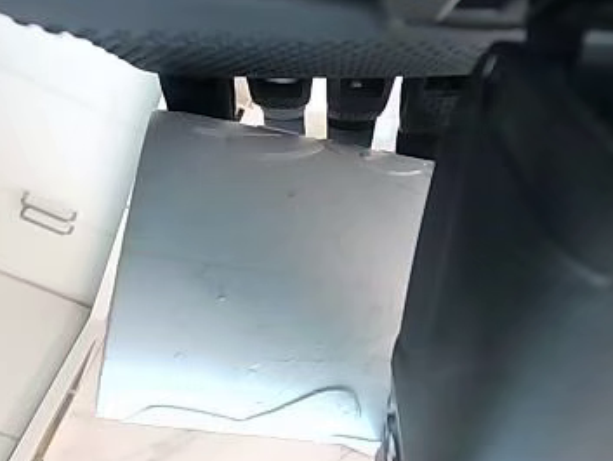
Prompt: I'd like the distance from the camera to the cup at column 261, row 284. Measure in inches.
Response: It's roughly 4.1in from the lens.

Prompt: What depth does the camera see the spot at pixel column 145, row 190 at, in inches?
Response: 4.3in or so.

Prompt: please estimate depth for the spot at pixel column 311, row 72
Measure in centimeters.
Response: Approximately 9.0cm.

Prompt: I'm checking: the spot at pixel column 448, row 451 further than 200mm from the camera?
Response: no

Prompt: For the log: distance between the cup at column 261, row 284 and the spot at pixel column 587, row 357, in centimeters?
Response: The distance is about 6.6cm.

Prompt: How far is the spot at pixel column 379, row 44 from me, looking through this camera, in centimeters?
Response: 7.0cm or so.

